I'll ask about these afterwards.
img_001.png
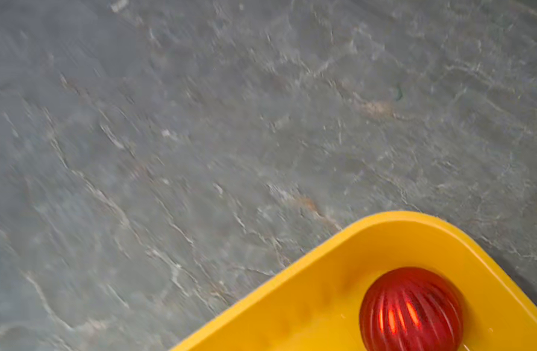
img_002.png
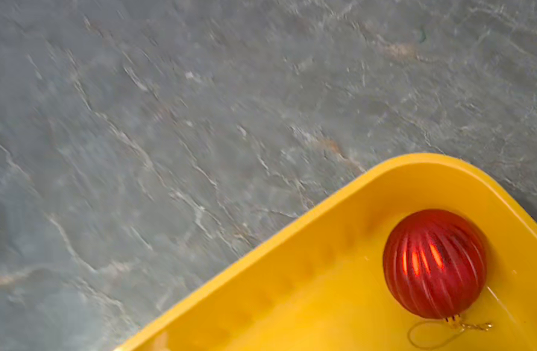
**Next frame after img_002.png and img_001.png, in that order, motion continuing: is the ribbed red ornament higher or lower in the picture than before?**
Lower.

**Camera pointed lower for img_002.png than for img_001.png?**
Yes.

